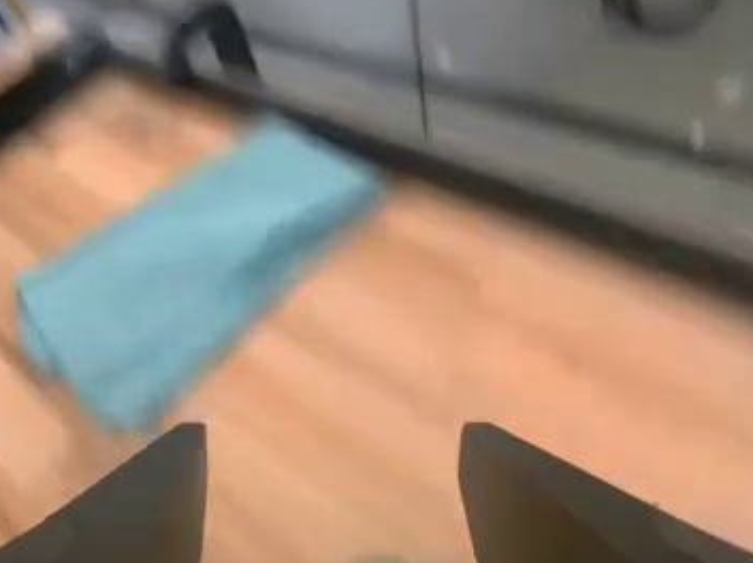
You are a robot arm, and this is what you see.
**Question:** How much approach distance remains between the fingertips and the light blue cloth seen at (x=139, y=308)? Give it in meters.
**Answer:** About 0.306 m

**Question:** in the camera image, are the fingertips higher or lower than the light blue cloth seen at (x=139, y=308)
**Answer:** Lower

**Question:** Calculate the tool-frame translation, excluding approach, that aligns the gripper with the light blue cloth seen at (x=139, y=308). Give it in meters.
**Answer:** Left: 0.097 m, down: 0.084 m

